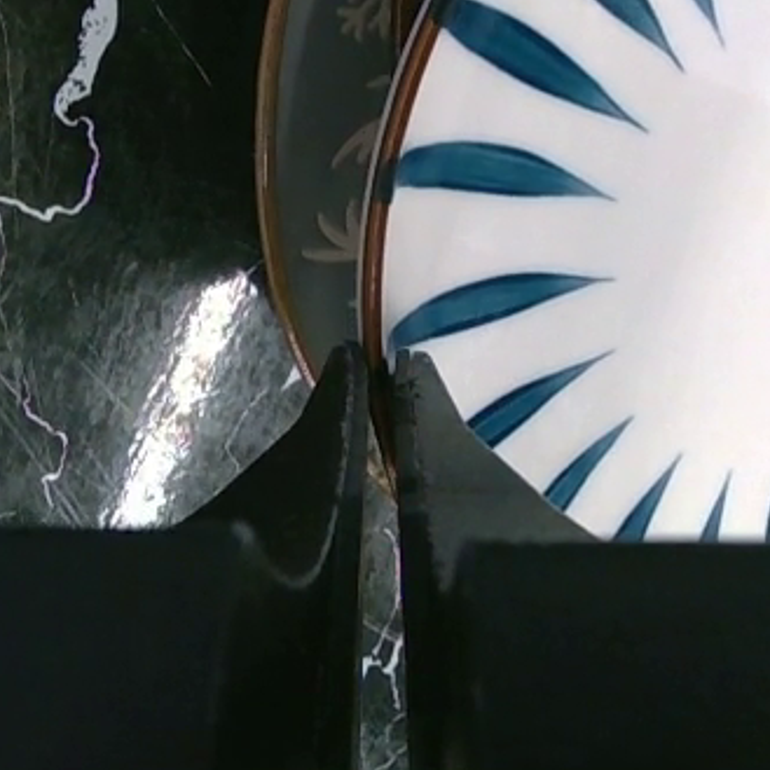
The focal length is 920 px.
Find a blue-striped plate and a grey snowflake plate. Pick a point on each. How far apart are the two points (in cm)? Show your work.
Blue-striped plate: pixel (757, 230), depth ≈ 17.2 cm
Grey snowflake plate: pixel (331, 50), depth ≈ 14.9 cm
Difference in the image plane ≈ 8.4 cm
Depth difference = 17.2 - 14.9 = 2.3 cm
Total distance = √(difference in the image plane² + depth difference²) = √(8.4² + 2.3²) = 8.7 cm
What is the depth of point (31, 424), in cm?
19.2
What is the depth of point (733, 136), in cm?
16.4
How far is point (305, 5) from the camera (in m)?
0.15
